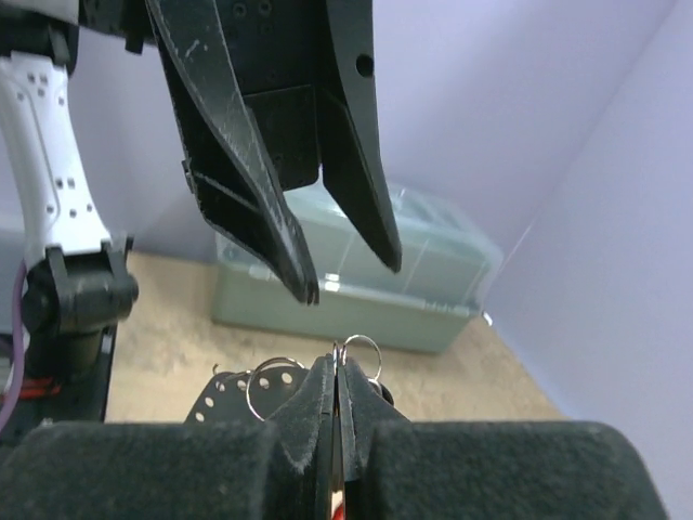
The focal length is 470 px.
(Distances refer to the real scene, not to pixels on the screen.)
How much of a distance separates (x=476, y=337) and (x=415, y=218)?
0.35 m

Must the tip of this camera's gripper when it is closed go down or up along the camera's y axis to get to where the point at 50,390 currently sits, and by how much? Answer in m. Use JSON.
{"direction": "down", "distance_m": 0.100}

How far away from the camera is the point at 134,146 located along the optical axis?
0.68 meters

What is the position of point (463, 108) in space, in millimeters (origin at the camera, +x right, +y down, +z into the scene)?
(198, -255, 797)

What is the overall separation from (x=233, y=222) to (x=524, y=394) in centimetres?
74.7

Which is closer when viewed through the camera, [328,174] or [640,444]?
[328,174]

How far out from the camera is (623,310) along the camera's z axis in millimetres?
773

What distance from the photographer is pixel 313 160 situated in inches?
8.90

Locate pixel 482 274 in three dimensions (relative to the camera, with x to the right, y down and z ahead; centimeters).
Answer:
(20.9, 2.3, 72.5)

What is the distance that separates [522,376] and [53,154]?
0.80m

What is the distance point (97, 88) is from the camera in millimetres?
623

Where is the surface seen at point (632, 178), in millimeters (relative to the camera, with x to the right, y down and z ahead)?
(488, -139, 800)

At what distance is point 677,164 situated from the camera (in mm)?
739

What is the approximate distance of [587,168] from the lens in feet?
2.90

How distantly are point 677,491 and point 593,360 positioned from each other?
0.22 metres

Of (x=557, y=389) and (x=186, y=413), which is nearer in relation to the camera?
(x=186, y=413)

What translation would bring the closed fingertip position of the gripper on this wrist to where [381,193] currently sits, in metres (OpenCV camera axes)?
(0.016, -0.054, 0.034)

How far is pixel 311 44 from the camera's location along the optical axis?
0.20 m

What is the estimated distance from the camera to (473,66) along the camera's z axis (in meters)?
0.76

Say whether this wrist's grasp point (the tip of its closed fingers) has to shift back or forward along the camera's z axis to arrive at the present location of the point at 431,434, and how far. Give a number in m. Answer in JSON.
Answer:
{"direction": "back", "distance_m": 0.114}

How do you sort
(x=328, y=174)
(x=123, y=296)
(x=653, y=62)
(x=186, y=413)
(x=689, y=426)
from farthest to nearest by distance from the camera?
(x=653, y=62)
(x=689, y=426)
(x=186, y=413)
(x=123, y=296)
(x=328, y=174)

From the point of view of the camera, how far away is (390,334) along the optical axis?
29.13 inches

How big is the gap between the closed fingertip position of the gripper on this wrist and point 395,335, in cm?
60.6

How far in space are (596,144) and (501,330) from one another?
0.41 m

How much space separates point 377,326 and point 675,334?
0.44 metres

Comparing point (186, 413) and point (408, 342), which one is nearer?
point (186, 413)

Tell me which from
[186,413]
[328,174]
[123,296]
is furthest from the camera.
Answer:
[186,413]
